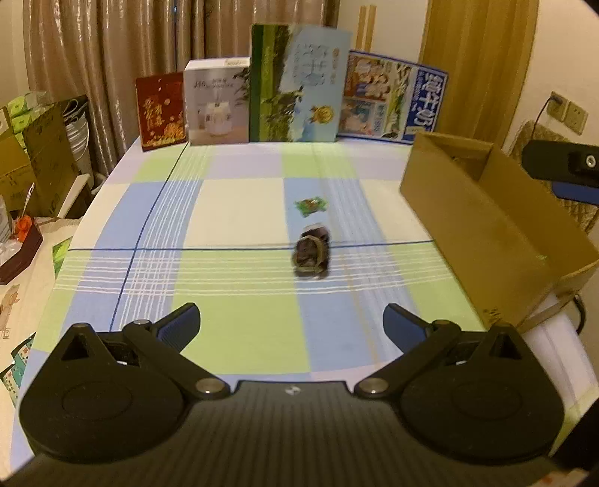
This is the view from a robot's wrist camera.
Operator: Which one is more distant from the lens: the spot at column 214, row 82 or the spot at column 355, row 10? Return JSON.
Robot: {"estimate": "spot at column 355, row 10"}
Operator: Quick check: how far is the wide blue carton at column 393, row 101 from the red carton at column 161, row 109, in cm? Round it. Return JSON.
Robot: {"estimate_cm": 55}
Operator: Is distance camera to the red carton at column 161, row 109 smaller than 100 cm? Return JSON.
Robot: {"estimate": true}
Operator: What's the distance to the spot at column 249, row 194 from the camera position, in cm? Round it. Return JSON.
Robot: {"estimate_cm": 47}
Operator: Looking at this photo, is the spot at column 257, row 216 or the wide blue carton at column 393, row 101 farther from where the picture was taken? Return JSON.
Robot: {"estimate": "wide blue carton at column 393, row 101"}
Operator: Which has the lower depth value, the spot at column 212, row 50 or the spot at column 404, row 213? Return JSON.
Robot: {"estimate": "spot at column 404, row 213"}
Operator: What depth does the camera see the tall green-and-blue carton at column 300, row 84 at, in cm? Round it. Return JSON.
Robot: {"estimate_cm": 53}
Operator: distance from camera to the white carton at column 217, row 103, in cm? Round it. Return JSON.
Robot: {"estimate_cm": 53}
